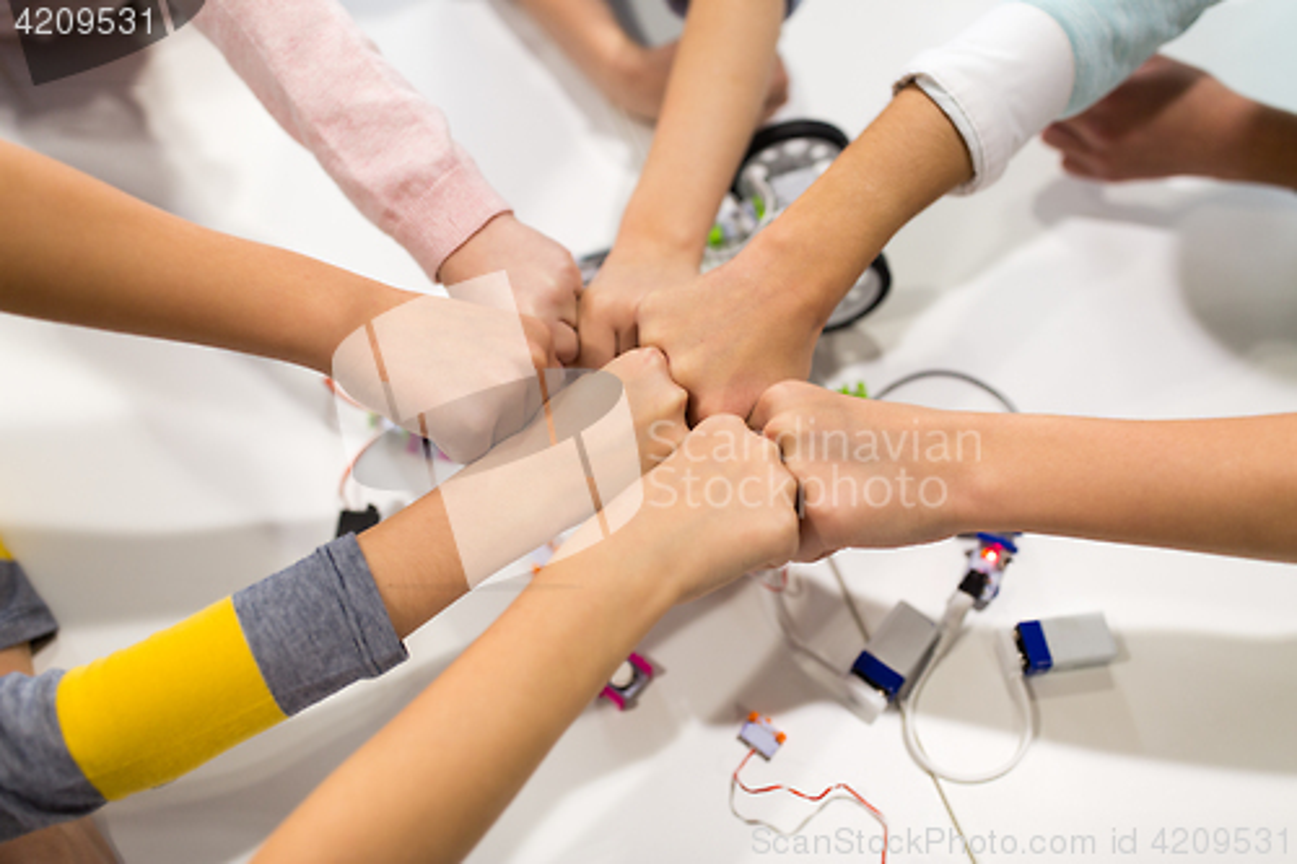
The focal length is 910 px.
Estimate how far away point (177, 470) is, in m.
0.591
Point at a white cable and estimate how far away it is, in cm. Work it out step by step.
Pixel: (922, 683)
Edge pixels: (950, 598), (976, 782)
Span in the image = √((976 − 950)² + (782 − 598)²) = 186 px
Physical span ≈ 10.2 cm
Distance = focal length × physical span / span in the image = 910 × 10.2 / 186 = 49.9 cm
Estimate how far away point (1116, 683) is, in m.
0.484
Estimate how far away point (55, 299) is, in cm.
44.7
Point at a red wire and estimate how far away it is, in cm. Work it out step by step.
Pixel: (815, 797)
Edge pixels: (735, 769), (885, 823)
Span in the image = √((885 − 735)² + (823 − 769)²) = 159 px
Physical span ≈ 8.3 cm
Distance = focal length × physical span / span in the image = 910 × 8.3 / 159 = 47.5 cm
